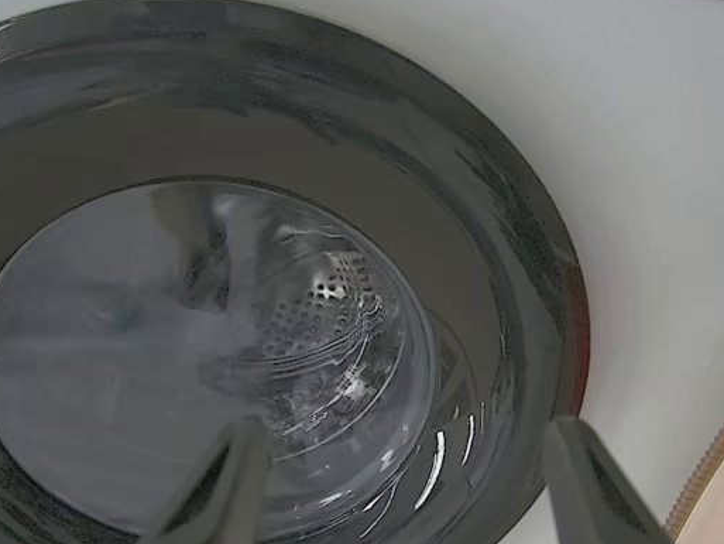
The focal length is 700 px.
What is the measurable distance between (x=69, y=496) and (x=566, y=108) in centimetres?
46.4

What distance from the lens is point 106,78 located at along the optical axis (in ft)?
1.25

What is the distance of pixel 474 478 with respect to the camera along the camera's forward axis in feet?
1.70

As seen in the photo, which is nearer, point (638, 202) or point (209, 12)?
point (209, 12)

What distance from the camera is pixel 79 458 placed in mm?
538

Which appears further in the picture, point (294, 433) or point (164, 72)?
point (294, 433)

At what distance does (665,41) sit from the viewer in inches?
17.34

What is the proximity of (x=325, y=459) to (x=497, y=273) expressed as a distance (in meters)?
0.23

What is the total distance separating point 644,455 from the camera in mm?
562

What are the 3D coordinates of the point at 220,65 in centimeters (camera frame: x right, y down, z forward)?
(-7.3, -10.5, 38.5)

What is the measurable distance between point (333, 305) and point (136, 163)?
0.569 ft

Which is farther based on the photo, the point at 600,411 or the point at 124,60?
the point at 600,411

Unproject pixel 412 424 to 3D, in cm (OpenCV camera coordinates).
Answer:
(3.9, 11.9, 53.1)

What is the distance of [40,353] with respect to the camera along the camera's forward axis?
494 millimetres

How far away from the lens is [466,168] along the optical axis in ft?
1.38

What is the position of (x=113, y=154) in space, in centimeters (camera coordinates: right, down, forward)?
(-13.6, -6.3, 40.4)

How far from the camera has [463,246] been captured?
0.45 metres

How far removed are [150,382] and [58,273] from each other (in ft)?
0.36

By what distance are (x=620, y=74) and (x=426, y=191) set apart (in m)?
0.14

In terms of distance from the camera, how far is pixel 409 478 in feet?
1.77

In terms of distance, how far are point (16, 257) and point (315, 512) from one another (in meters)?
0.30
